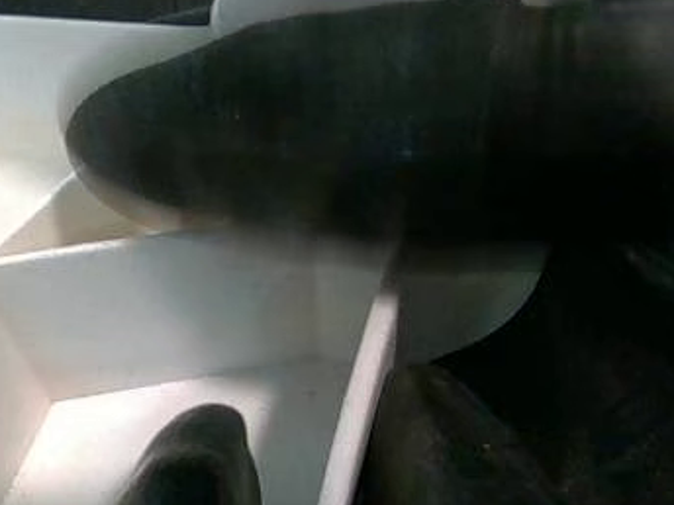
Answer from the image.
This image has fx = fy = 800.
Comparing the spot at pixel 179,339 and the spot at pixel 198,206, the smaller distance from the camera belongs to the spot at pixel 198,206.
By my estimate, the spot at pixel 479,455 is 7.5 cm from the camera.
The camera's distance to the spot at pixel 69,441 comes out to 13.3 cm.
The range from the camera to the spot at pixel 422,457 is 7.7 cm.
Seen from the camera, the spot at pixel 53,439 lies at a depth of 13.4 cm.
